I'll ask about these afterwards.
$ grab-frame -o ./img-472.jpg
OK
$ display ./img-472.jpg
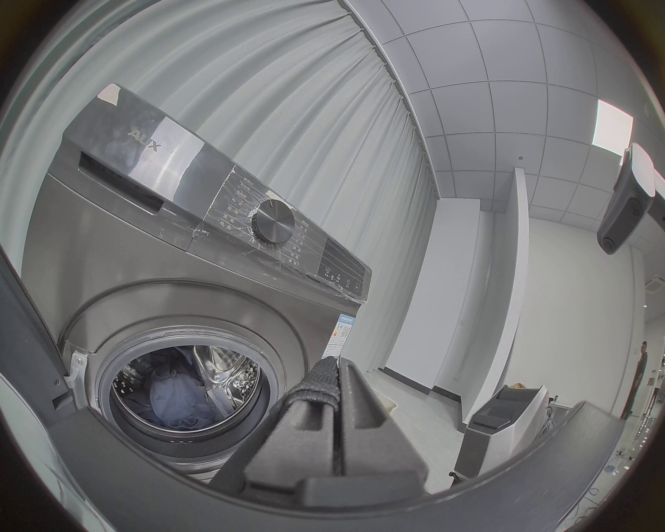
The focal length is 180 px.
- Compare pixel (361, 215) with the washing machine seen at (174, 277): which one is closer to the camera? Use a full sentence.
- Of pixel (361, 215) and the washing machine seen at (174, 277), the camera is closer to the washing machine seen at (174, 277).
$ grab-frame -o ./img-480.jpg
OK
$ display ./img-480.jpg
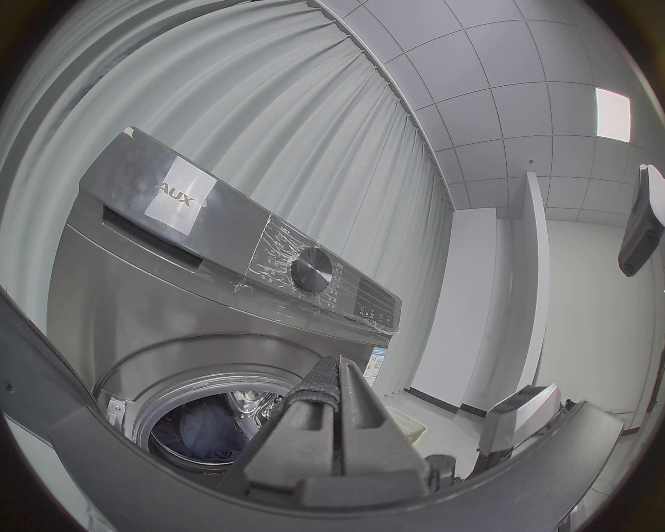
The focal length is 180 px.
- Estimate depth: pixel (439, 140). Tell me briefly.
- Pixel (439, 140) has a depth from the camera of 171 centimetres.
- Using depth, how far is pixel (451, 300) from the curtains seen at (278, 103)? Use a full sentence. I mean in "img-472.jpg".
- Going straight from pixel (451, 300) to the curtains seen at (278, 103) covers 266 centimetres.
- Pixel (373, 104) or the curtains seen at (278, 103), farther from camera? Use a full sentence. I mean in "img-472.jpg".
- Of pixel (373, 104) and the curtains seen at (278, 103), the more distant from the viewpoint is pixel (373, 104).
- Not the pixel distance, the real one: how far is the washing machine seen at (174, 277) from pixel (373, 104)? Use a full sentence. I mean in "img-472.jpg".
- Pixel (373, 104) lies at a distance from the washing machine seen at (174, 277) of about 174 centimetres.
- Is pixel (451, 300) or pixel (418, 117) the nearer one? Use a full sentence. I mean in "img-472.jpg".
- For pixel (451, 300) versus pixel (418, 117), closer to the camera is pixel (418, 117).
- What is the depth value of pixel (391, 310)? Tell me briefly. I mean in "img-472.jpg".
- The z-distance from the camera to pixel (391, 310) is 195 centimetres.
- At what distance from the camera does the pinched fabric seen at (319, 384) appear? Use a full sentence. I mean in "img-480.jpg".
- The pinched fabric seen at (319, 384) appears at a camera distance of 6 centimetres.
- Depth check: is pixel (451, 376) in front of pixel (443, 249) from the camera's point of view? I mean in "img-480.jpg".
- yes
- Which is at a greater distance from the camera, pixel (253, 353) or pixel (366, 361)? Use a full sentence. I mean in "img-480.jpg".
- When pixel (253, 353) and pixel (366, 361) are compared by camera distance, the farther is pixel (366, 361).
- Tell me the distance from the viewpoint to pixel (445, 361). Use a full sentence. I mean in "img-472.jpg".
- The distance from the camera to pixel (445, 361) comes out to 194 centimetres.
